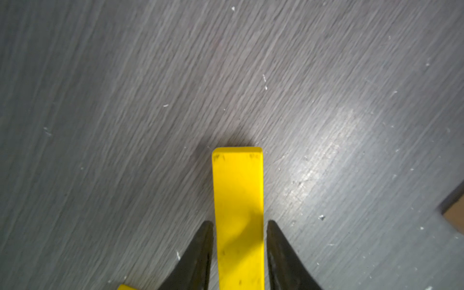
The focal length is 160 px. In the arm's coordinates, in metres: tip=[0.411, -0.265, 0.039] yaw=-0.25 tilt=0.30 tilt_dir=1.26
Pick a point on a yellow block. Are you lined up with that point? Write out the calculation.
Yellow block: pixel (231, 228)
Spot straight below the gripper: (236, 231)
Error right in the picture ≈ -0.002 m
Error up in the picture ≈ 0.006 m
Picture right, in the arm's axes = (cos(yaw), sin(yaw)) = (cos(-0.25), sin(-0.25)) = (0.969, -0.247)
Picture up, in the arm's axes = (-sin(yaw), cos(yaw)) = (0.247, 0.969)
Move = error right × picture right + error up × picture up = -0.002 × (0.969, -0.247) + 0.006 × (0.247, 0.969) = (0.000, 0.006) m
New position = tip + move = (0.411, -0.265) + (0.000, 0.006) = (0.411, -0.259) m
Distance to move = √(0.000² + 0.006²) = 0.006 m
Lined up (within 0.02 m)? 0.006 < 0.02, so yes
